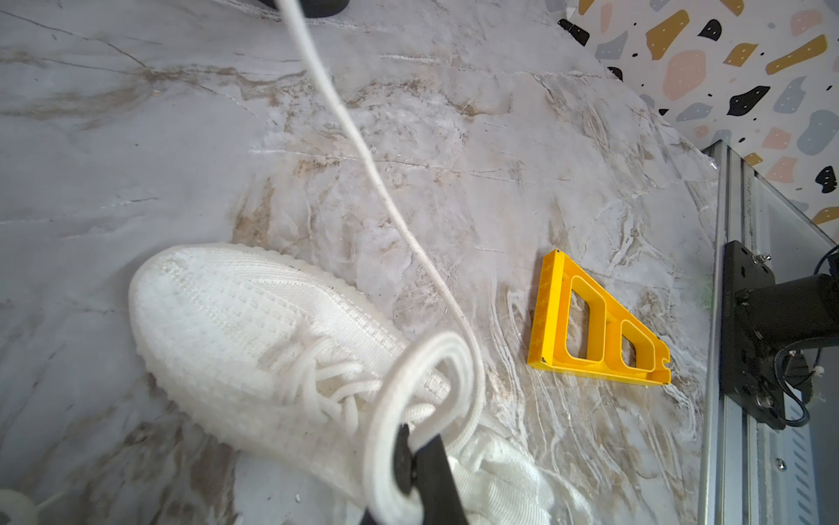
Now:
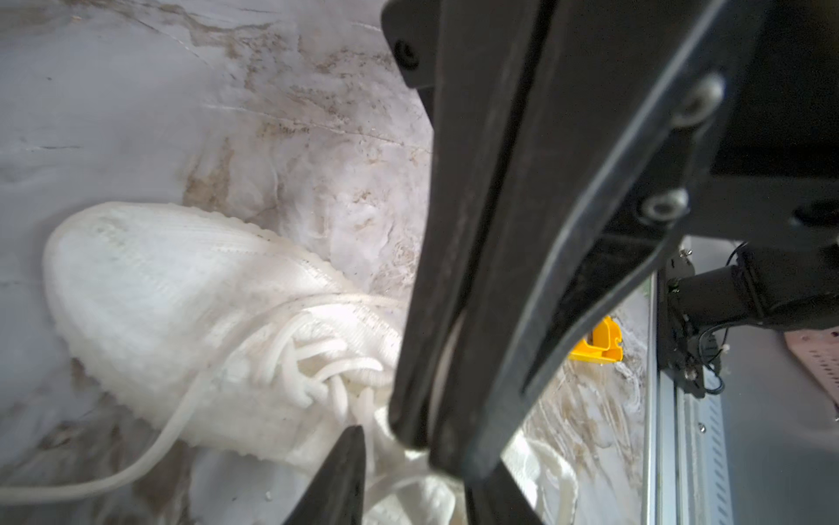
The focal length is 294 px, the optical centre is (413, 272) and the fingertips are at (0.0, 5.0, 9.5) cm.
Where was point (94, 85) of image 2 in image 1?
[168, 146]
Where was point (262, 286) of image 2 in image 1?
[292, 312]
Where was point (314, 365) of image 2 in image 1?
[334, 385]
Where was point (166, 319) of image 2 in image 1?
[215, 342]
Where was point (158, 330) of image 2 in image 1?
[209, 352]
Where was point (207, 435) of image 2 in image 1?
[245, 442]
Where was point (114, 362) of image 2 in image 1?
[175, 378]
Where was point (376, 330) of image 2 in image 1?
[393, 351]
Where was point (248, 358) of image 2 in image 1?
[278, 377]
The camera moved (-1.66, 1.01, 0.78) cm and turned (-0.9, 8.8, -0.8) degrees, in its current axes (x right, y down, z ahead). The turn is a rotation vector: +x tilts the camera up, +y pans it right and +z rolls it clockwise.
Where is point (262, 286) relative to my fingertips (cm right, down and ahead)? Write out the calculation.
In image 1: (292, 312)
Lens distortion: small
Corrected for the turn = (292, 312) rotated by (0.9, -8.8, 0.8) degrees = (235, 308)
Parallax in x = 235 − 262 = -27 px
Pixels from centre = 235 − 413 = -178 px
Depth = (focal length × move right − pixels from centre × move ahead) / parallax = (294 × (-1.66) − (-178) × 0.78) / (-27) = (-488.04 − (-138.84)) / (-27) = -349.2 / (-27) = 12.9 cm
Right of the camera = (x − centre x) × depth / focal length = (262 − 413) × 12.9 / 294 = -6.6 cm
Down from the camera = (y − centre y) × depth / focal length = (286 − 272) × 12.9 / 294 = 0.6 cm
From the fingertips = (right, down, depth) − fingertips = (-6.6, 0.6, 12.9) − (0.0, 5.0, 9.5) = (-6.6, -4.4, 3.4) cm
Between the fingers? no
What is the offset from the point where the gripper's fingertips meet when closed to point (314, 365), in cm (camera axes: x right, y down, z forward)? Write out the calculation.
In image 1: (334, 385)
Lens distortion: small
Corrected for the turn = (334, 385) rotated by (0.9, -8.8, 0.8) degrees = (282, 384)
Parallax in x = 282 − 314 = -32 px
Pixels from centre = 282 − 413 = -131 px
Depth = (focal length × move right − pixels from centre × move ahead) / parallax = (294 × (-1.66) − (-131) × 0.78) / (-32) = (-488.04 − (-102.18)) / (-32) = -385.86 / (-32) = 12.1 cm
Right of the camera ≈ -4.1 cm
Down from the camera ≈ 3.6 cm
From the fingertips = (right, down, depth) − fingertips = (-4.1, 3.6, 12.1) − (0.0, 5.0, 9.5) = (-4.1, -1.4, 2.6) cm
Between the fingers? no
